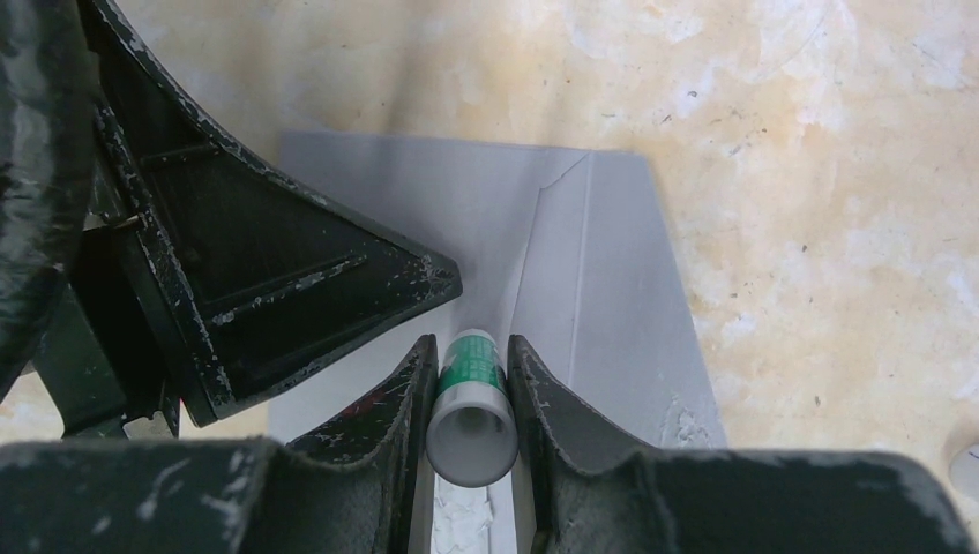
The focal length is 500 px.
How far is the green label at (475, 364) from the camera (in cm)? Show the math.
Actual span: about 1.4 cm
Edges: (446, 364), (500, 364)
Span in the image = 500 - 446 = 54 px
Distance = focal length * actual span / span in the image = 500 * 1.4 / 54 = 13.0 cm
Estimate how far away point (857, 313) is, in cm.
17.3
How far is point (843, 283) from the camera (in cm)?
17.3
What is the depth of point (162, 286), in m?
0.109
